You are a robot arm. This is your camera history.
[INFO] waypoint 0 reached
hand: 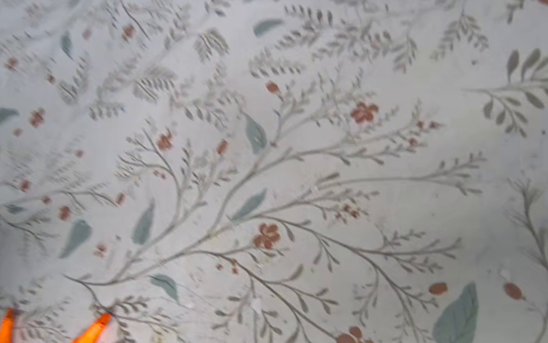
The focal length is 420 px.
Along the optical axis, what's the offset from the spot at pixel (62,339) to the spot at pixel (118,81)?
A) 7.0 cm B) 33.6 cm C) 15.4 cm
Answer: A
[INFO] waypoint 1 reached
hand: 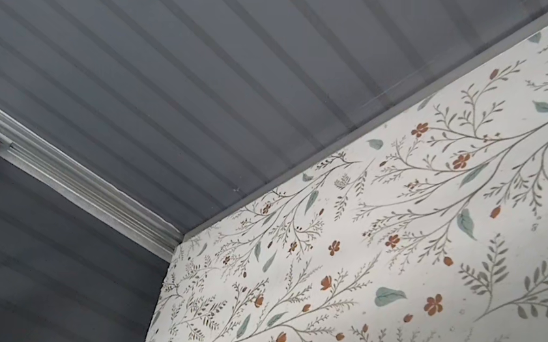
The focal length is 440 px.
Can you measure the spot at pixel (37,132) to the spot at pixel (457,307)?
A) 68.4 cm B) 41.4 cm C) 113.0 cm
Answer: A
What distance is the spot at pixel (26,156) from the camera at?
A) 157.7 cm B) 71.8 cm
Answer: B
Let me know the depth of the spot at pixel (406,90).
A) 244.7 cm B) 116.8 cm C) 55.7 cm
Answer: C
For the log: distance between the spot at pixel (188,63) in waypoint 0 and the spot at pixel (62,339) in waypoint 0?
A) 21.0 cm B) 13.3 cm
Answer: A
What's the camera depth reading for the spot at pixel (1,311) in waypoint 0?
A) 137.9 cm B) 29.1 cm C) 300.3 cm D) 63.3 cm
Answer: B
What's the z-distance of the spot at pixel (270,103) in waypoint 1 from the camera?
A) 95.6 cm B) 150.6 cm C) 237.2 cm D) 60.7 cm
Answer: D
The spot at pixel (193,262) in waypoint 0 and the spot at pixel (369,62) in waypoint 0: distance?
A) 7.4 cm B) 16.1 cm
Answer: B
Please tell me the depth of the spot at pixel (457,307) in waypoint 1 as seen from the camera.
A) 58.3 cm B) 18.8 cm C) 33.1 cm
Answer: C
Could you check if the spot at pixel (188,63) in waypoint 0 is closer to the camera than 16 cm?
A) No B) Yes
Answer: A
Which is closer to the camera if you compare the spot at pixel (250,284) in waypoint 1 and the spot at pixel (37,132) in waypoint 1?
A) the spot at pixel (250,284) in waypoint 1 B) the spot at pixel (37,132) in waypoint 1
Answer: A
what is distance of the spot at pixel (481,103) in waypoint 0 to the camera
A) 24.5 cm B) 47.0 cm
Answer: A
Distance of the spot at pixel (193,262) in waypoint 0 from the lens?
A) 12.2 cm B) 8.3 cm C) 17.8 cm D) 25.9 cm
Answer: D
